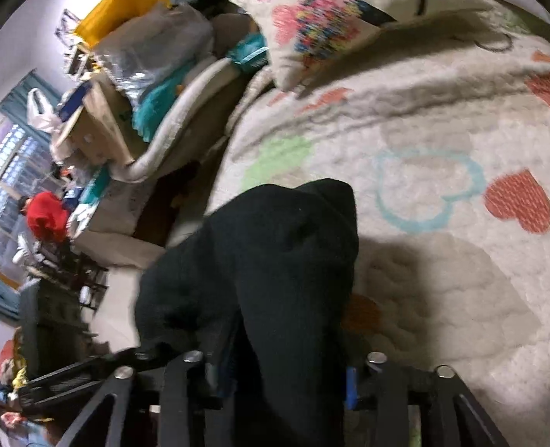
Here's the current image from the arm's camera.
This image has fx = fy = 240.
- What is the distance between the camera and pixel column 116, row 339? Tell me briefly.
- About 1096 millimeters from the camera.
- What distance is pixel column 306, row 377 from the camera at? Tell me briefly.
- Estimated at 85 millimeters.
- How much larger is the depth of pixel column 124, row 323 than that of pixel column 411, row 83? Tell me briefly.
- 934 millimeters more distance.
